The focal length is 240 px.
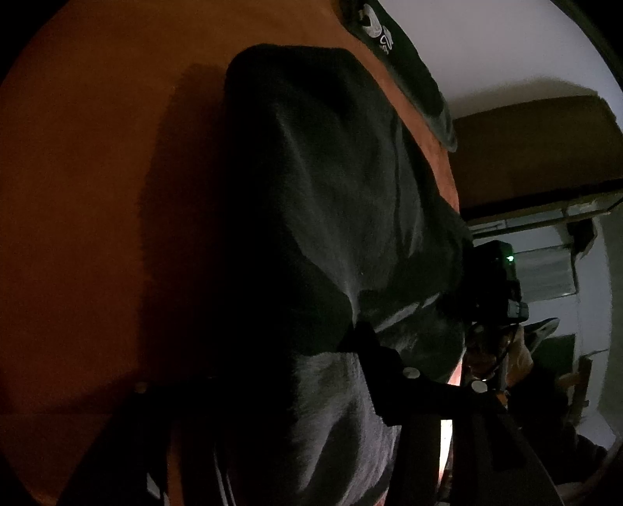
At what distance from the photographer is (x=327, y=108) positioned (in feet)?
0.435

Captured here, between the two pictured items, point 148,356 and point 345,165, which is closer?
point 148,356

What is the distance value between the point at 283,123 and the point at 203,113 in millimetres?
66

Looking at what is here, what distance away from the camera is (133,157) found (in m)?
0.094

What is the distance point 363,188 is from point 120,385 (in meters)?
0.185

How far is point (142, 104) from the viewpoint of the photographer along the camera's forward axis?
95 mm

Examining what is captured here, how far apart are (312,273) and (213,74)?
17.0 cm

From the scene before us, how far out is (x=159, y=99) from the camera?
102 millimetres

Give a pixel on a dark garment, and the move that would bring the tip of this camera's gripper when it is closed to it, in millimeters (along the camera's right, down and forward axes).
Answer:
[330,186], offset (14, -79, 4)

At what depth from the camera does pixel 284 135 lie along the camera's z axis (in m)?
0.106

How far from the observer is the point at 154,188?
104mm

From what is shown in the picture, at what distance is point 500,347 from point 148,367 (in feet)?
1.112

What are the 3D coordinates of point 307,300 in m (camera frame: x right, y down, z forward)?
(0.000, 0.016, 0.101)

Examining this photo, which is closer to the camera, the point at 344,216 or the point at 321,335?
the point at 321,335

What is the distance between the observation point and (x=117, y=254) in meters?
0.088

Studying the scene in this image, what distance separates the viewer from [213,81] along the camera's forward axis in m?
0.132

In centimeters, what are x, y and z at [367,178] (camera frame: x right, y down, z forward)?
(4.3, -5.9, 15.8)
